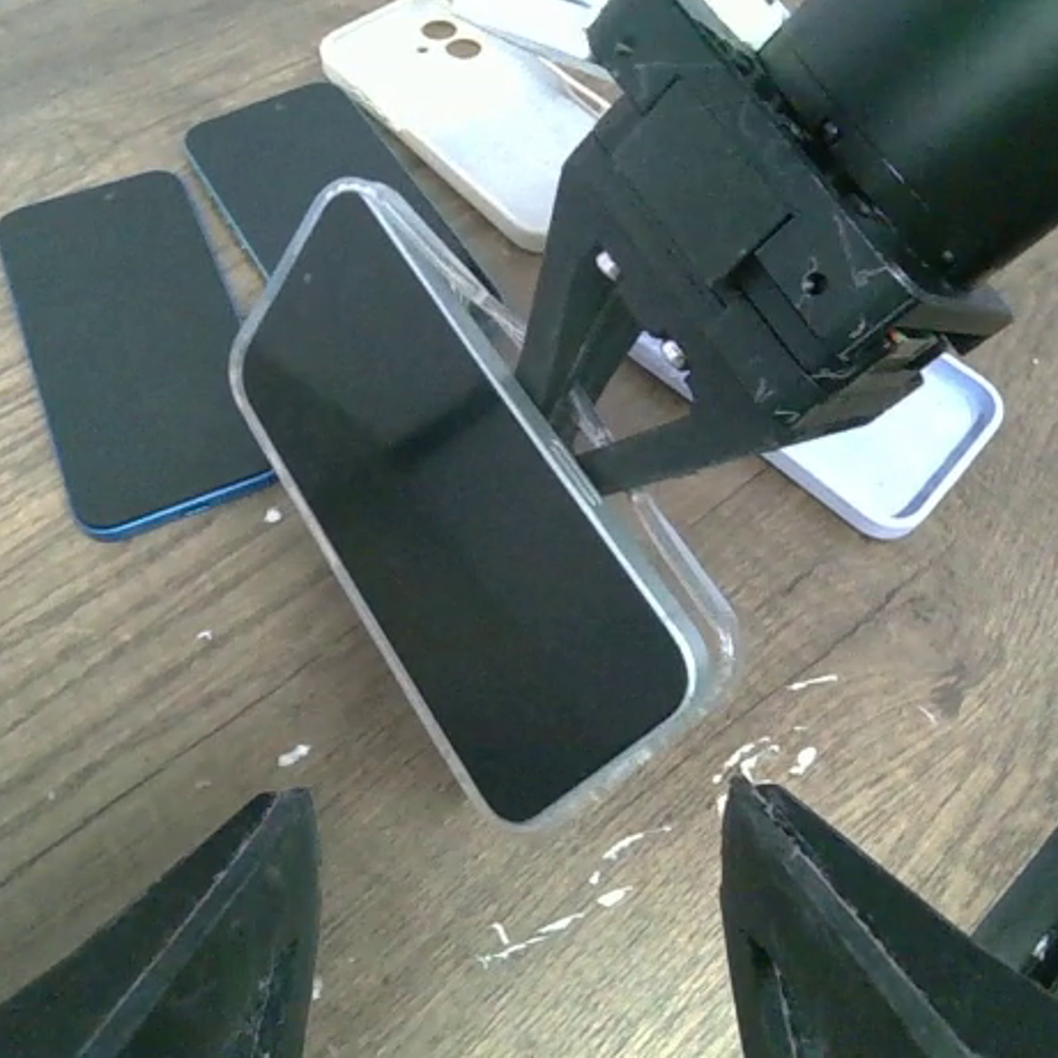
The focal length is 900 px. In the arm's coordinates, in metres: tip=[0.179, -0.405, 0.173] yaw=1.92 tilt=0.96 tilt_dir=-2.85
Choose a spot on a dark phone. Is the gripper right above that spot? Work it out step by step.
Dark phone: pixel (263, 159)
Where the gripper would land: (476, 956)
Gap right in the picture ≈ -0.087 m
Gap up in the picture ≈ 0.281 m
Picture right, in the arm's axes = (cos(yaw), sin(yaw)) = (cos(1.92), sin(1.92)) = (-0.342, 0.940)
Picture up, in the arm's axes = (-sin(yaw), cos(yaw)) = (-0.940, -0.342)
Move = gap right × picture right + gap up × picture up = -0.087 × (-0.342, 0.940) + 0.281 × (-0.940, -0.342) = (-0.234, -0.178) m
New position = tip + move = (0.179, -0.405) + (-0.234, -0.178) = (-0.055, -0.583) m
Distance to move = √((-0.234)² + (-0.178)²) = 0.294 m
Lined up (within 0.02 m)? 0.294 ≥ 0.02, so no
